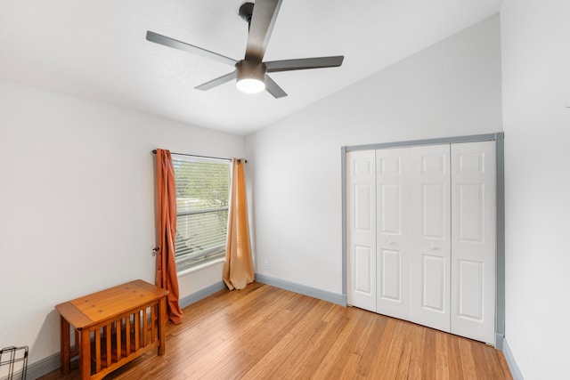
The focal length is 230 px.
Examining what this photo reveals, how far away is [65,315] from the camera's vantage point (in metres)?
1.73

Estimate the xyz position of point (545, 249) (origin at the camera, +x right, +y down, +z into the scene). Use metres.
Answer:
(1.54, 0.35, 1.36)

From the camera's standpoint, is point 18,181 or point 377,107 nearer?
point 18,181

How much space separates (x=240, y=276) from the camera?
136 inches

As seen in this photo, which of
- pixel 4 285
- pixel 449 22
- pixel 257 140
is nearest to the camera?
pixel 4 285

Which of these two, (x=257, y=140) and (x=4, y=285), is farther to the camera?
(x=257, y=140)

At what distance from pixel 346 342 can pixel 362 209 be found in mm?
1392

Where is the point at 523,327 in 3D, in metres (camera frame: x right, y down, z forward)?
(1.74, 1.01, 1.67)

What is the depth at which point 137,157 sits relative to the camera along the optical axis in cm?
243

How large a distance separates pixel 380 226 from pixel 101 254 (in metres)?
2.90

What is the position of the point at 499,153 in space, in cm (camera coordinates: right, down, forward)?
(192, -33, 206)

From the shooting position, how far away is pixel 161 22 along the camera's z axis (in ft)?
4.85

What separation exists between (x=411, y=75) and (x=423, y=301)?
2.42m

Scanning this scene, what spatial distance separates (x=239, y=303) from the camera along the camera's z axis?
9.76 feet

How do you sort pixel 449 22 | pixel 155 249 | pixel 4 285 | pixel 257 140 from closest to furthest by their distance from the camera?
pixel 4 285
pixel 449 22
pixel 155 249
pixel 257 140

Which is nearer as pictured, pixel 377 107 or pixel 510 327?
pixel 510 327

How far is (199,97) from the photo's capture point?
2.38 metres

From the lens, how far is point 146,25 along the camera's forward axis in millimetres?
1477

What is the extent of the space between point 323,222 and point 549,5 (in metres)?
2.47

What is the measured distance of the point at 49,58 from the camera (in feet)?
5.13

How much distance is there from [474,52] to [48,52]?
3.44 metres

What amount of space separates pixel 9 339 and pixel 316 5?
3309 millimetres

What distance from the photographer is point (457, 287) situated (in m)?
2.28
